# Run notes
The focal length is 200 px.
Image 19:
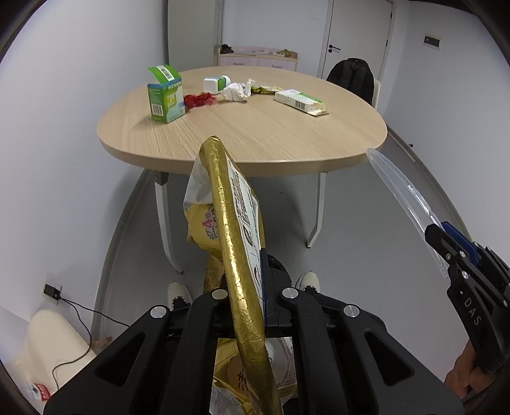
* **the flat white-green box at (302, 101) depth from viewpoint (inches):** 13.3
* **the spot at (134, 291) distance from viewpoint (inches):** 29.9
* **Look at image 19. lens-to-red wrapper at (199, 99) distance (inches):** 13.2
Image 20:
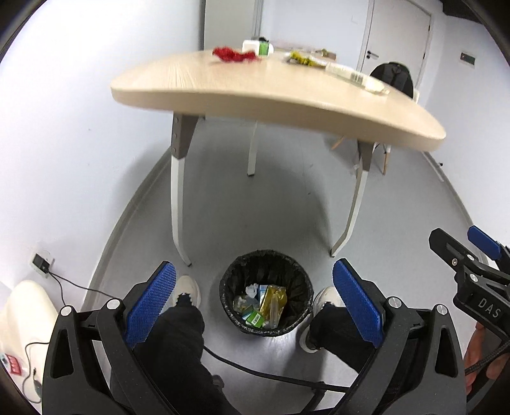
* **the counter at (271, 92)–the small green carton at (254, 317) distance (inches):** 22.2
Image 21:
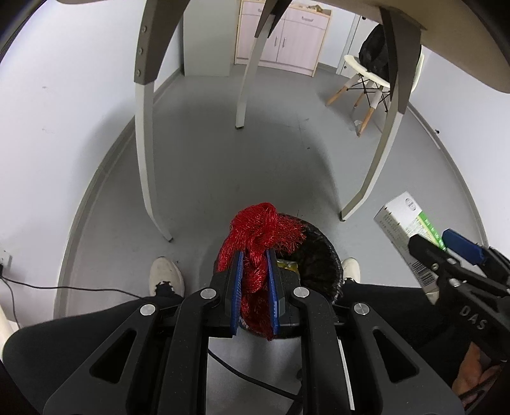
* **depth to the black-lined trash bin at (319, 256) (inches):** 16.8
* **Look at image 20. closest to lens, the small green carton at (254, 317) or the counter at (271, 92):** counter
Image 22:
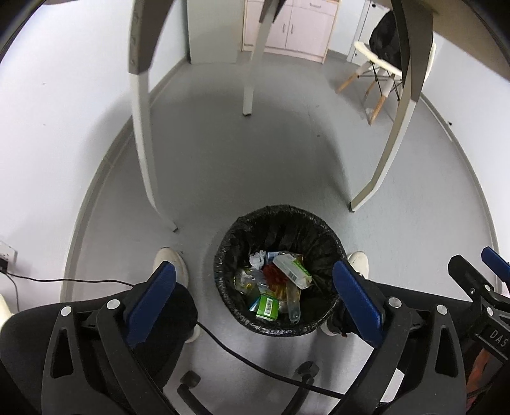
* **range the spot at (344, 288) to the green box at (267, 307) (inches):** 12.9
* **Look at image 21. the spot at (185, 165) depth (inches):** 30.9
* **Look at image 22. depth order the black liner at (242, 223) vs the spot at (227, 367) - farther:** spot at (227, 367)
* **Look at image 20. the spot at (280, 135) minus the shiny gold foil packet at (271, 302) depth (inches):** 36.7
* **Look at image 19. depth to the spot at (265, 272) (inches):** 3.7
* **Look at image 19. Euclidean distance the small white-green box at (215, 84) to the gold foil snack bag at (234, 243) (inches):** 16.7
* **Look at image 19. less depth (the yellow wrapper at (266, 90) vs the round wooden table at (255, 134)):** round wooden table
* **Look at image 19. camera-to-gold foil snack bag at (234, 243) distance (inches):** 3.2
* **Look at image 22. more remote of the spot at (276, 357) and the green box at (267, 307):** spot at (276, 357)
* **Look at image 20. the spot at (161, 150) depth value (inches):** 45.1
